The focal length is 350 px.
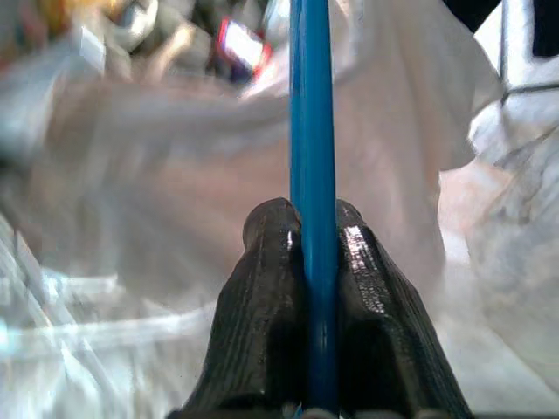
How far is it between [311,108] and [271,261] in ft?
0.123

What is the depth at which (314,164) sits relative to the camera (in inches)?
2.92

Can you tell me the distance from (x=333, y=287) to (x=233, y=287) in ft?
0.060

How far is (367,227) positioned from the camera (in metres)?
0.077

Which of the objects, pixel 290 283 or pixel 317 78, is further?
pixel 317 78

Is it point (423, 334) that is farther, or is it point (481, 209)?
point (481, 209)

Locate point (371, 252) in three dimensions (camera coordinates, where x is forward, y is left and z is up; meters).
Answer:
(0.068, -0.018, -0.008)

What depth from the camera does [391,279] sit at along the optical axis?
0.063 metres

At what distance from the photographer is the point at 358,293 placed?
6.0 cm

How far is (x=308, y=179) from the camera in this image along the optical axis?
73 mm

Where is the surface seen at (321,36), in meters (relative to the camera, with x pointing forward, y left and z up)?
(0.088, -0.011, 0.043)

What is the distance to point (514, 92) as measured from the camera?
95.4 cm

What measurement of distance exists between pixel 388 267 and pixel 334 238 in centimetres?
1.1

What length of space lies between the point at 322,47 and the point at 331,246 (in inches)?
2.00

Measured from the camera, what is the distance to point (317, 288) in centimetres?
6.5

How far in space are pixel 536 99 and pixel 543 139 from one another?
14.9cm

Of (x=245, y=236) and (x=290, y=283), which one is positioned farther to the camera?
(x=245, y=236)

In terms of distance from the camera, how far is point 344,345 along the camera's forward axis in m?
0.061

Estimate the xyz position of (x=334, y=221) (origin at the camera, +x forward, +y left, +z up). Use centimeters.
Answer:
(7.1, -1.1, -0.2)

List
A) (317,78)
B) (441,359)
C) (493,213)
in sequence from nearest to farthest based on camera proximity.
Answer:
(441,359) → (317,78) → (493,213)

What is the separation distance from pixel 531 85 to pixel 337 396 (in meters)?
1.147

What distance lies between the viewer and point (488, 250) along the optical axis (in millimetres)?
766

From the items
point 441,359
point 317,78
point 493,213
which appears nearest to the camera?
point 441,359
